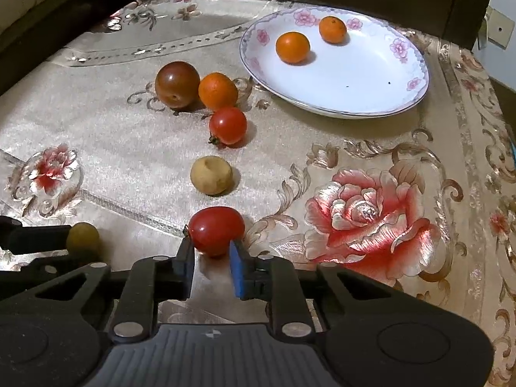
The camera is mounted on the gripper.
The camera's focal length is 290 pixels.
- Which side edge, left or right, would the white plate near [375, 75] leave the frame through if it took the longest horizontal path out?
- left
- Splitting the image down the middle, would the right piece hold more or less of the white plate near [375, 75] than the left piece?
- more
- For a person standing where the camera is and facing the same way, which hand, left or right, is farther from the dark red-brown round fruit near [177, 80]?
- right
- If a loop walks image rows from top to bottom, which of the pale tan round fruit near [212, 173] or the dark red-brown round fruit near [177, 80] does it hit last?
- the pale tan round fruit
